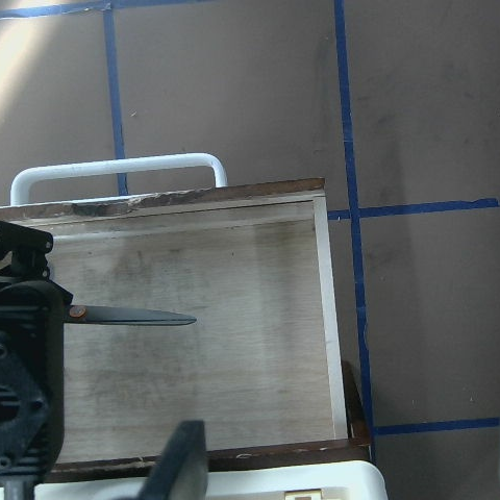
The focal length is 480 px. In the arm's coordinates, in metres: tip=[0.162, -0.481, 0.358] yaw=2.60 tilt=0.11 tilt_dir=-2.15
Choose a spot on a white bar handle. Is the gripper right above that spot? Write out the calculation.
White bar handle: pixel (27, 177)
Going straight down, the gripper lands at: (331, 331)
Gap right in the picture ≈ -0.228 m
Gap up in the picture ≈ 0.122 m
Picture right, in the arm's axes = (cos(yaw), sin(yaw)) = (cos(2.60), sin(2.60)) = (-0.857, 0.516)
Picture up, in the arm's axes = (-sin(yaw), cos(yaw)) = (-0.516, -0.857)
Move = gap right × picture right + gap up × picture up = -0.228 × (-0.857, 0.516) + 0.122 × (-0.516, -0.857) = (0.132, -0.222) m
Goal = tip + move = (0.162, -0.481) + (0.132, -0.222) = (0.294, -0.703) m
Distance to move = √(0.132² + (-0.222)²) = 0.258 m
Lined up (within 0.02 m)? 0.258 ≥ 0.02, so no
